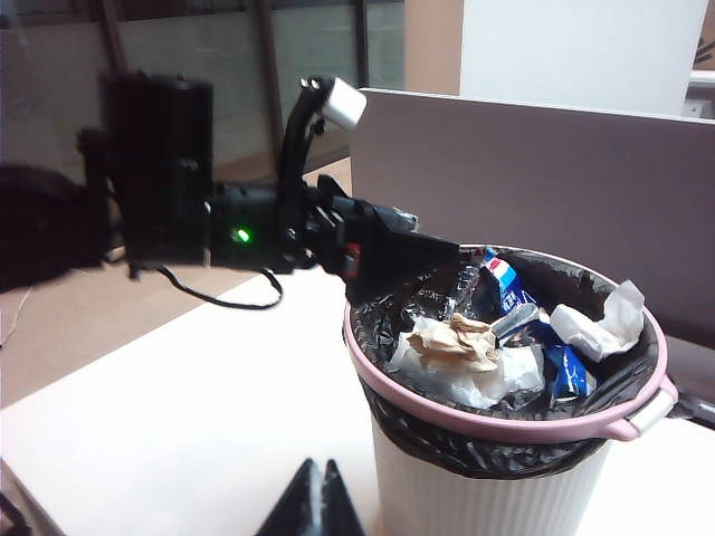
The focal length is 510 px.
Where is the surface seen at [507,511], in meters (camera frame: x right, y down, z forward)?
(0.105, 0.179, 0.371)

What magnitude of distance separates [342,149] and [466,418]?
3.93 meters

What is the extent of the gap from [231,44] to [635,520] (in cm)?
347.6

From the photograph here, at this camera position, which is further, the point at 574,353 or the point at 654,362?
the point at 574,353

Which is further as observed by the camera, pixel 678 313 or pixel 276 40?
pixel 276 40

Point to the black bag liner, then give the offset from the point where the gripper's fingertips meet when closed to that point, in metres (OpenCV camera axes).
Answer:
(492, 446), offset (0.088, 0.074, 0.219)

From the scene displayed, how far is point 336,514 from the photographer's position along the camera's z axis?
0.08 metres

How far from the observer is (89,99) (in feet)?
9.18

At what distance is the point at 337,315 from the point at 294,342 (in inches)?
3.94

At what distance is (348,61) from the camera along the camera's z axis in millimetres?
4181

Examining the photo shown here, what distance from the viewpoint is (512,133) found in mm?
773

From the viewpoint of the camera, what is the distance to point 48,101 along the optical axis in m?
2.57

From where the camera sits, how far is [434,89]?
2288 millimetres

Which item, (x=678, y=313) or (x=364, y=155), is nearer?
(x=678, y=313)

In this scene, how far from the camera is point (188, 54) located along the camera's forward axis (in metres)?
3.11

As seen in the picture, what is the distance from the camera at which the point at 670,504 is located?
549 millimetres

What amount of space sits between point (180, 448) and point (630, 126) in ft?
2.33

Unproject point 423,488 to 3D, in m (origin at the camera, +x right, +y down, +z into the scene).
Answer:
(0.046, 0.172, 0.394)
